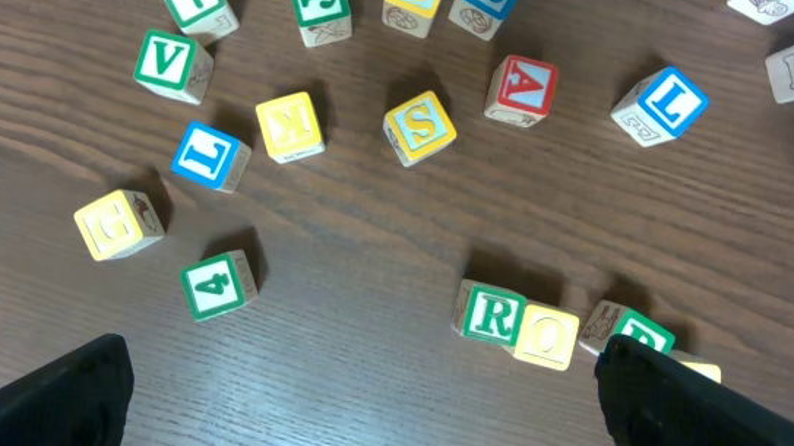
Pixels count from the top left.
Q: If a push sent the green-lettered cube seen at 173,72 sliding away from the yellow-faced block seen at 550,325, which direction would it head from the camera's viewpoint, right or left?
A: Left.
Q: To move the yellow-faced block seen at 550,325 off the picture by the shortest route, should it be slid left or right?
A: Right.
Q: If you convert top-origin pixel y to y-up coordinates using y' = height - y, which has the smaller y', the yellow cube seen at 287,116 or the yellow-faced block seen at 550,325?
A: The yellow-faced block.
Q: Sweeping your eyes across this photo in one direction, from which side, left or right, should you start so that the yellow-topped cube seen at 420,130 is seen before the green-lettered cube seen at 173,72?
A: Right.
